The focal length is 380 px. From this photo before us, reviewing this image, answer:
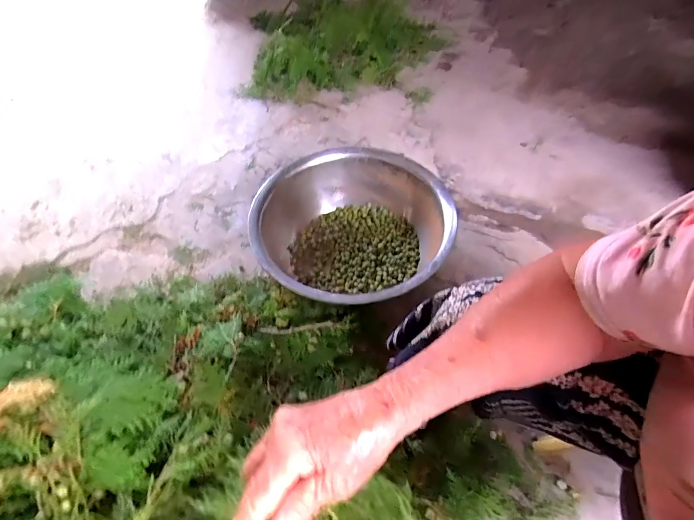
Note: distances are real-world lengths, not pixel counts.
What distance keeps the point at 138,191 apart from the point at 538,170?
117.7 centimetres

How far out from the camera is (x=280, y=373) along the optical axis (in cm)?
71.7

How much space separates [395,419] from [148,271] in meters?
0.900

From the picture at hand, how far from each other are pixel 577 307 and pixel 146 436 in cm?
53.5

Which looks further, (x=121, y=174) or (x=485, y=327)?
(x=121, y=174)

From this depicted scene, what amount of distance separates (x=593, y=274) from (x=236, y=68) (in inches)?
59.60

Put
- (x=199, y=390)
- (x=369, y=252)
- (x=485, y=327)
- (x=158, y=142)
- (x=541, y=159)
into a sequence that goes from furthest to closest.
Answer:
(x=158, y=142) > (x=541, y=159) > (x=369, y=252) > (x=199, y=390) > (x=485, y=327)

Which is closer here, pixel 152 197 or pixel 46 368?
pixel 46 368

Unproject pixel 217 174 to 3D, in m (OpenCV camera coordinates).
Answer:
(-0.385, -0.254, 1.118)

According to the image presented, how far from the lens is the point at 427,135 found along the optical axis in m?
1.156

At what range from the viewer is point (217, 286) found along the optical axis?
0.809 m

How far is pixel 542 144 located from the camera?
1.110 meters

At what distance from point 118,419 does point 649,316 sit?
0.560m

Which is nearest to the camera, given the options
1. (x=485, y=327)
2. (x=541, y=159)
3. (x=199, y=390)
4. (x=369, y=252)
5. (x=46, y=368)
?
(x=485, y=327)

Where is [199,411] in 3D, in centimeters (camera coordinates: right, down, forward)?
(-22.2, 22.9, 56.7)

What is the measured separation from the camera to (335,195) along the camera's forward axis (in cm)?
99.3

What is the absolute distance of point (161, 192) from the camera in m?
1.104

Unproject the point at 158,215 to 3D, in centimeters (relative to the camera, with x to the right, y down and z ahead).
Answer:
(-53.0, -12.6, 105.3)

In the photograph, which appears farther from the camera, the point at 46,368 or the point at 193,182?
the point at 193,182

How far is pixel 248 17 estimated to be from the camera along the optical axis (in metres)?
1.700

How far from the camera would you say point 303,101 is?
1.294 metres

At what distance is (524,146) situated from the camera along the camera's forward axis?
44.13 inches

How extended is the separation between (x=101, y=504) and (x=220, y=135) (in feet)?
3.505
